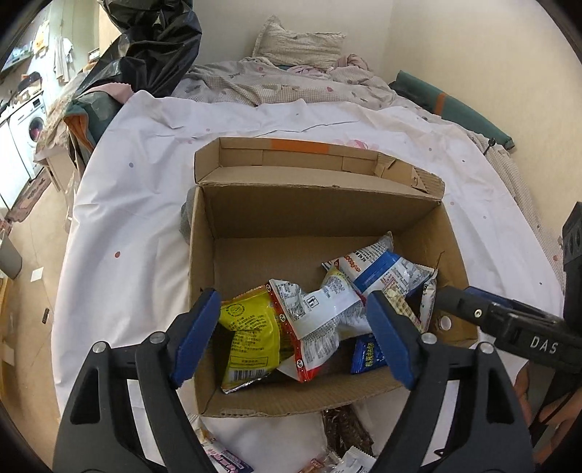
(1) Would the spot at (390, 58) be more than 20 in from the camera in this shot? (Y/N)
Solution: Y
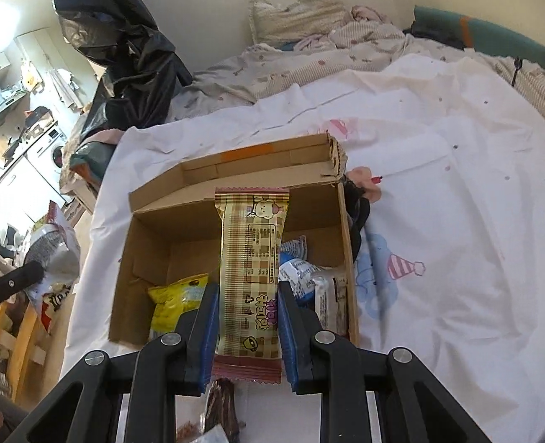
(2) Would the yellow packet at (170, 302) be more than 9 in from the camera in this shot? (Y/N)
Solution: Y
